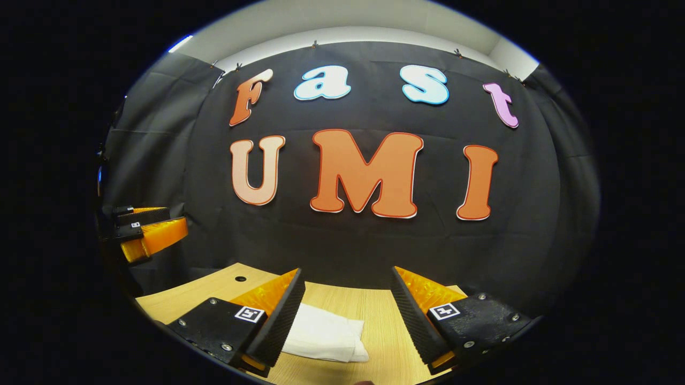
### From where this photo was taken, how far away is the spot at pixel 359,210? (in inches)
Approximately 19.8 in.

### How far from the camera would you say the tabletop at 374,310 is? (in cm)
The depth is 43.1 cm.

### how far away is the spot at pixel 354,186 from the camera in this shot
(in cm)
The camera is 49.3 cm from the spot at pixel 354,186.

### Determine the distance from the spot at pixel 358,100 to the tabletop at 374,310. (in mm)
I'd say 759 mm.

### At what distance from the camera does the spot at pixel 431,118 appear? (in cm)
Close to 43.1 cm.

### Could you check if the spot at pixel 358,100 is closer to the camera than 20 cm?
No.

